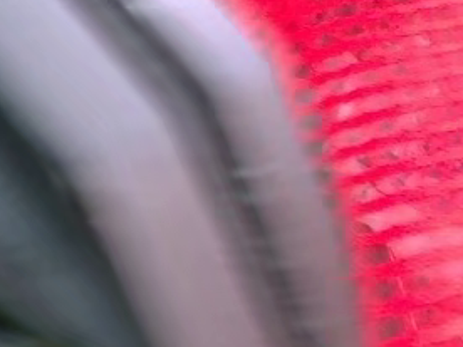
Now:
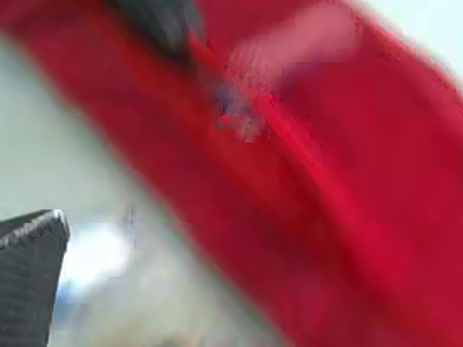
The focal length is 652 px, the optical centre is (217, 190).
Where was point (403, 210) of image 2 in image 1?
out of view
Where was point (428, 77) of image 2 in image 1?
out of view
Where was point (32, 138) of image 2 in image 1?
out of view
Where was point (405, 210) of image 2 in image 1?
out of view
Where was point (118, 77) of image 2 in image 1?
out of view
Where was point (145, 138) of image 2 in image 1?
out of view
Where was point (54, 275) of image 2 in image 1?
on the gripper
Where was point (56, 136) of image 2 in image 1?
out of view
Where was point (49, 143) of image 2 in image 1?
out of view
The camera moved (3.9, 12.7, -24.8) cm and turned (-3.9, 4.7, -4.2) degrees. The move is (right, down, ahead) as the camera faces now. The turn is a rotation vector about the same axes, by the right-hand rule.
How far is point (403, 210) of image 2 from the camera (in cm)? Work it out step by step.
Same point in image 1: out of view, so can't triangulate
Depth ≈ 28.2 cm
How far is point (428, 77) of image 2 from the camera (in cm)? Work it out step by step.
Same point in image 1: out of view, so can't triangulate
Depth ≈ 34.3 cm
